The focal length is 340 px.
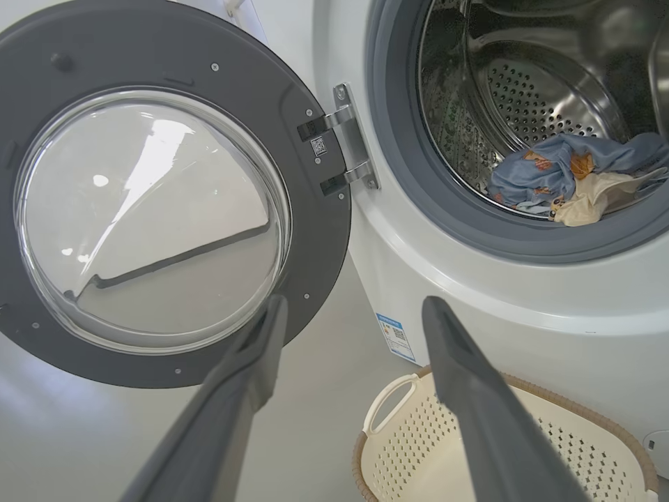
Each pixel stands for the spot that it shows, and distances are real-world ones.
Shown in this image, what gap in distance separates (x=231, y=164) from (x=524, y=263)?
329mm

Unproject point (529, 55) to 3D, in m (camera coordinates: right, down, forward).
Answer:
(0.295, -0.297, 0.501)

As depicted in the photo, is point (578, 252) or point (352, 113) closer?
point (578, 252)

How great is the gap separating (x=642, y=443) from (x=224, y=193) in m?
0.52

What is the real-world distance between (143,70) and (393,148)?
0.882 feet

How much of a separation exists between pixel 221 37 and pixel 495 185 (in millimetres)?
354

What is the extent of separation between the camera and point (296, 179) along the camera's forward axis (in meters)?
0.41

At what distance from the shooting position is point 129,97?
13.03 inches

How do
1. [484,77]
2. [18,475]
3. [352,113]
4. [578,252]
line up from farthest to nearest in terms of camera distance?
[18,475] → [484,77] → [352,113] → [578,252]

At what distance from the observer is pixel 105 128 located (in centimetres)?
32.8

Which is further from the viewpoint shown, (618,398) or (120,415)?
(120,415)

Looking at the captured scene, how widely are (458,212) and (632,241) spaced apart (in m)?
0.17

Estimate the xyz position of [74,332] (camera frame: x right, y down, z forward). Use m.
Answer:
(-0.276, 0.086, 0.361)

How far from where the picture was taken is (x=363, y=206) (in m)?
0.48

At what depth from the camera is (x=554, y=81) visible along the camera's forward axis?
1.635ft

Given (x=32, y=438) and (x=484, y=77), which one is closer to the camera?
(x=484, y=77)

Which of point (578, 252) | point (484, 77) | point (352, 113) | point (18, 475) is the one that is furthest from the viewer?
point (18, 475)

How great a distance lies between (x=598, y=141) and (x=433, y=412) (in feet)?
1.29

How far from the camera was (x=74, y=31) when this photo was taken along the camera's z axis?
305mm

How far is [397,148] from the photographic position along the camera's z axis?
1.290 ft

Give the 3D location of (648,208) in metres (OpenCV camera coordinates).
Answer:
(0.238, -0.032, 0.246)

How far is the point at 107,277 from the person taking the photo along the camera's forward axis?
0.35 m

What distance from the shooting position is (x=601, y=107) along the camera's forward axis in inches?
18.86
